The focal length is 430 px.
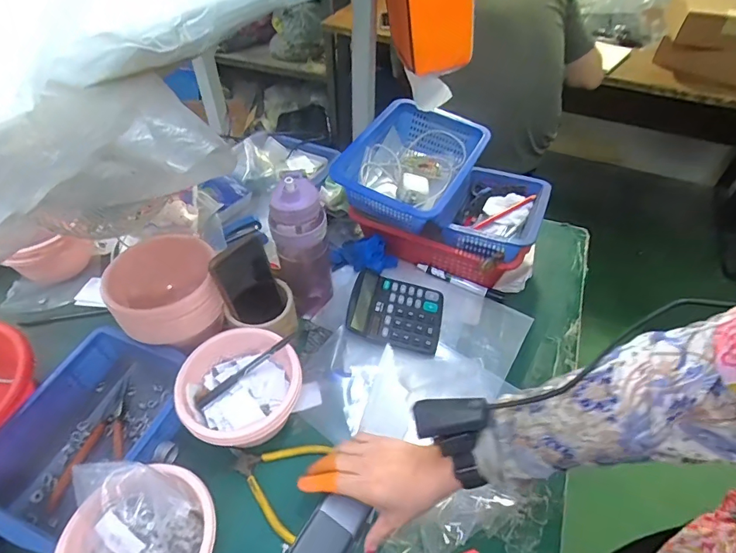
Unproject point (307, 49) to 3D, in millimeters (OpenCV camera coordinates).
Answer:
(-298, -1115, 2135)

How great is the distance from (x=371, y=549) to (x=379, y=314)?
0.329 m

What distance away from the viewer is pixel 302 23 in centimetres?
204.7

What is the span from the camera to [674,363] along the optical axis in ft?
1.056

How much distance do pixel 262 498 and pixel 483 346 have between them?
0.388 m

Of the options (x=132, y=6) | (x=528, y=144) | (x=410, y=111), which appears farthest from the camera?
(x=528, y=144)

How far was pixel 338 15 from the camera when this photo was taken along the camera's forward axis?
1645mm

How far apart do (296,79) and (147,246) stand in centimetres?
212.0

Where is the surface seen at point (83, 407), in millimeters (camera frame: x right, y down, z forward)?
(-405, 186, 618)

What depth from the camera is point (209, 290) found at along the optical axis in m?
0.602

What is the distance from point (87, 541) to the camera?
1.474ft

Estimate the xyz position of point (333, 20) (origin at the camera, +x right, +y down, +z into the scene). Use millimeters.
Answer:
(-136, -998, 1692)

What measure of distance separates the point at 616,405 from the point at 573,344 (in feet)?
1.222

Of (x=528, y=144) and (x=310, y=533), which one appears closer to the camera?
(x=310, y=533)

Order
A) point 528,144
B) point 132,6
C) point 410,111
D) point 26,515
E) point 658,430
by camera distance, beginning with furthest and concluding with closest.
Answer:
point 528,144 > point 410,111 > point 26,515 > point 132,6 > point 658,430

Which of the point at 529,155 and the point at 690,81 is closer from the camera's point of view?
the point at 529,155

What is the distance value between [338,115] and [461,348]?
186.2cm

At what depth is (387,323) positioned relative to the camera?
2.240 ft

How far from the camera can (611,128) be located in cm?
238.6

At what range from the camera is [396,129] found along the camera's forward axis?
867mm

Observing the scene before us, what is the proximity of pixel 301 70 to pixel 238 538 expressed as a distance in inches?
84.18

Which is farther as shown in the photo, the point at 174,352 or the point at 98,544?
the point at 174,352

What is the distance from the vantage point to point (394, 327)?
67.9 centimetres
